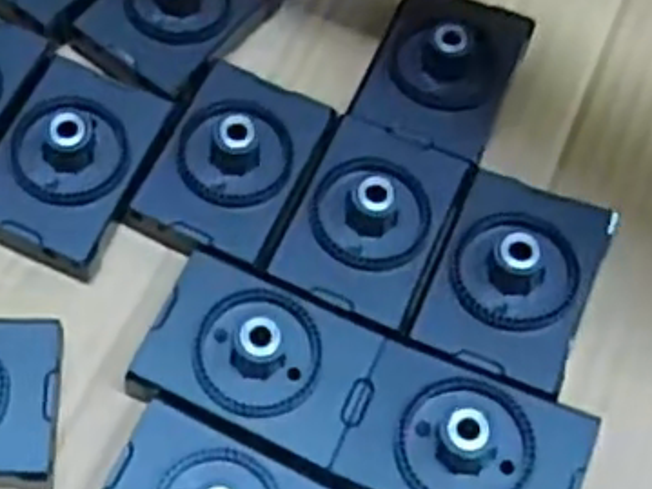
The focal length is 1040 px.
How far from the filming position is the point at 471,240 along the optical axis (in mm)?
296

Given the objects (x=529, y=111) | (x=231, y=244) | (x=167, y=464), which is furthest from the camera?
(x=529, y=111)

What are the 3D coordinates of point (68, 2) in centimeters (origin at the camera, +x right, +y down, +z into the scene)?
(-8.1, -7.6, 31.7)

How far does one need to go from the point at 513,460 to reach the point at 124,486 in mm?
97

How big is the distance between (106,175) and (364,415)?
0.322 ft

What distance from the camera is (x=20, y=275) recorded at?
29.5cm

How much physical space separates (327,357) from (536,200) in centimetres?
7.7

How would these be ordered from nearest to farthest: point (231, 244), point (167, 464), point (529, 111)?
point (167, 464), point (231, 244), point (529, 111)

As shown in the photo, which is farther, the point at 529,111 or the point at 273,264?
the point at 529,111

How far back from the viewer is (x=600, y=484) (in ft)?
0.915

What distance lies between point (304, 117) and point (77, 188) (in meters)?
0.071

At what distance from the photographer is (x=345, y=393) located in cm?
27.8

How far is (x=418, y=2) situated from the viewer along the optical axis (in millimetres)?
337

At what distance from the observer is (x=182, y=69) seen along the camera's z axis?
0.314 meters

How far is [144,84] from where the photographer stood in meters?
0.310

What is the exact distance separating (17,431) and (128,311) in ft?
0.164

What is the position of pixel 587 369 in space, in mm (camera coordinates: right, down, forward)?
(70, 33, 295)

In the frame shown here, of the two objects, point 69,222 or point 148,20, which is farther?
point 148,20

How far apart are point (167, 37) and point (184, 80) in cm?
1.7

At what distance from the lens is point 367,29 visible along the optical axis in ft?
1.126

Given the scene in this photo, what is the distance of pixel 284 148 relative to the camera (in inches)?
12.03

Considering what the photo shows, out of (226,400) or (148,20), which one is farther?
(148,20)

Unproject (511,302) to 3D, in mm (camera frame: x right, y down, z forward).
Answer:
(49, 15, 288)
